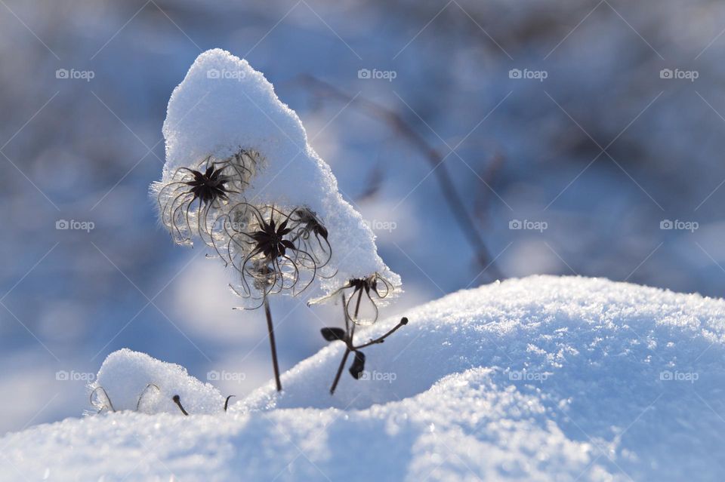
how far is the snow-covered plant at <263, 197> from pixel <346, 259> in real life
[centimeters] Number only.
3.5

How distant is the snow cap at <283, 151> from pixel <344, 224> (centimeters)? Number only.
3.2

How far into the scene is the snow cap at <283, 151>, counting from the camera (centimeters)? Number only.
28.7

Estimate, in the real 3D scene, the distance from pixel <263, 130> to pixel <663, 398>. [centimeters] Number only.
15.1

